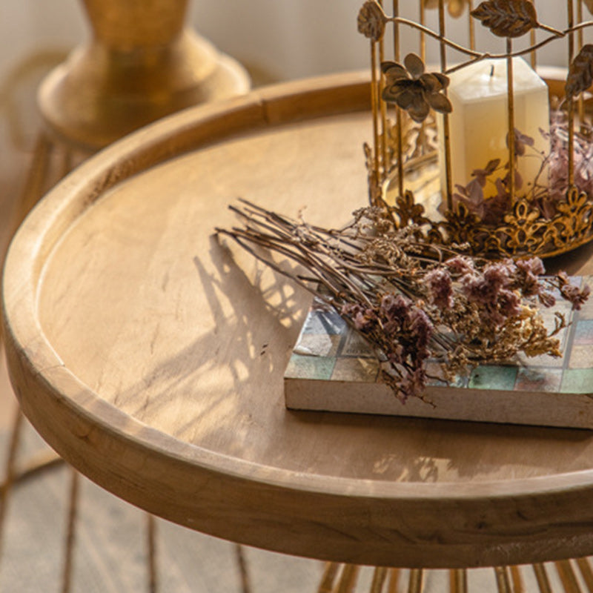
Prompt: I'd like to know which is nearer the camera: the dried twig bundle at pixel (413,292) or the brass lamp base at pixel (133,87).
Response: dried twig bundle

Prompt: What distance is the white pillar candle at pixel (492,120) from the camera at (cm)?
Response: 99.3

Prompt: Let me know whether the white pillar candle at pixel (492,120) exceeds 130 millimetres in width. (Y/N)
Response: N

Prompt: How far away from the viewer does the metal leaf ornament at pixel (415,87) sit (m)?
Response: 0.922

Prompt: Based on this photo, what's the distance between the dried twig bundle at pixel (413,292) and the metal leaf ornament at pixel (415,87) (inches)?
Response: 4.8

